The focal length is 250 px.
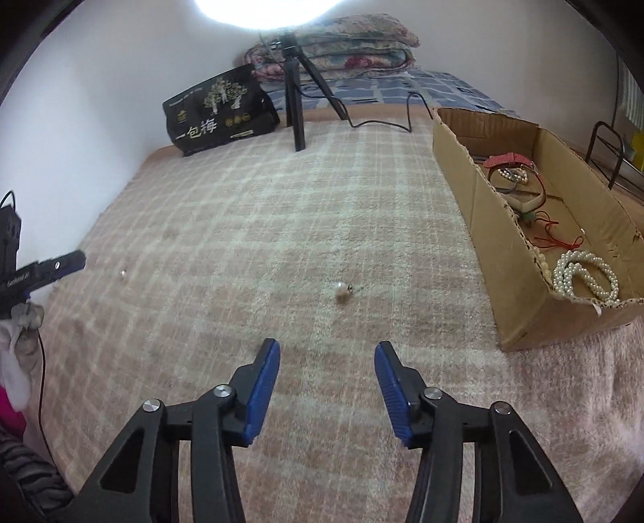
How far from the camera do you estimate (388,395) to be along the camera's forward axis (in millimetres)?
89

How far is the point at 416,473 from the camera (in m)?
0.09

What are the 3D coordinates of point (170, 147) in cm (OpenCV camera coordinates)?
(-41.9, -36.2, 50.9)

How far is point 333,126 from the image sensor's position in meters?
0.36

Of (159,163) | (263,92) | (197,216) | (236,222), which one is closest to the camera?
(236,222)

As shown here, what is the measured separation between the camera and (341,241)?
19.4 cm

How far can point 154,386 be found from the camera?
0.477 ft

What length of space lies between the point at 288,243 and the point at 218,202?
13.7 cm

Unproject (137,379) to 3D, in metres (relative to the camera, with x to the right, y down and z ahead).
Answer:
(-0.155, 0.083, 0.150)

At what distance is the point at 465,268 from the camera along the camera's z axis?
0.16 meters

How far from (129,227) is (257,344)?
331mm

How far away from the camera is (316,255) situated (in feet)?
0.62

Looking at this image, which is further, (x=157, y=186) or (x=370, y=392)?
(x=157, y=186)

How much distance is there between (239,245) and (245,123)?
1.059ft

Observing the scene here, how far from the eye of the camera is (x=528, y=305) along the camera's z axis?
9.0cm

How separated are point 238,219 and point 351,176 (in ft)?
0.42

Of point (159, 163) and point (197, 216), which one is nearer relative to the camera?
point (197, 216)
